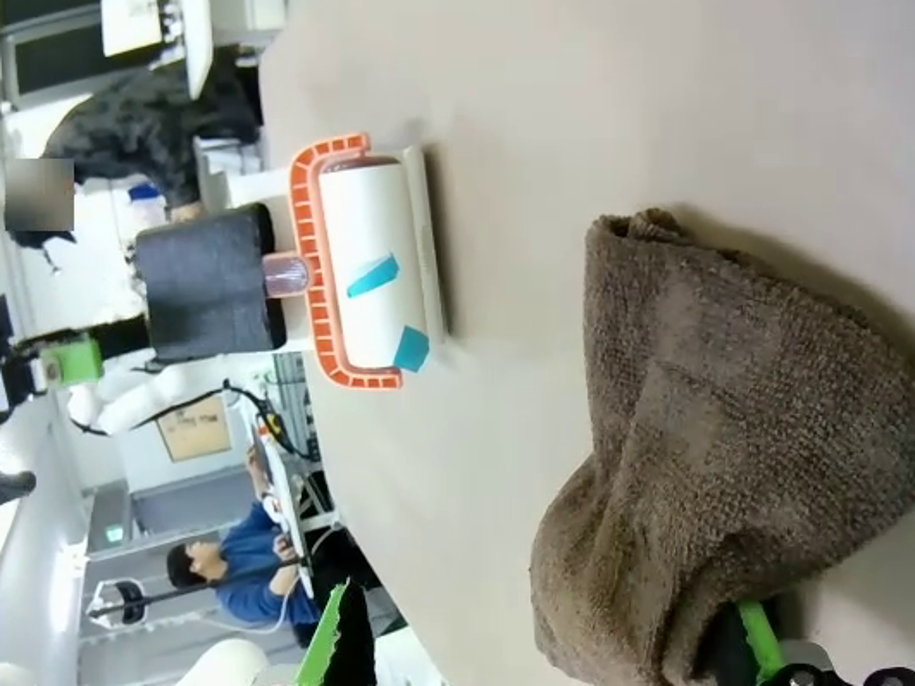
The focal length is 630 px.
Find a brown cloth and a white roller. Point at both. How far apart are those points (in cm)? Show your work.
Brown cloth: pixel (769, 435), depth ~ 12.2 cm
White roller: pixel (366, 199), depth ~ 28.7 cm
Gap across the image ~ 14.4 cm
Depth gap = 28.7 - 12.2 = 16.5 cm
Straight-line distance = sqrt(gap across the image**2 + depth gap**2) = sqrt(14.4**2 + 16.5**2) = 21.9 cm
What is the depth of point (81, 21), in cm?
395.2
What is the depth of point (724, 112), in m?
0.14
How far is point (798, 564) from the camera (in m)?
0.12
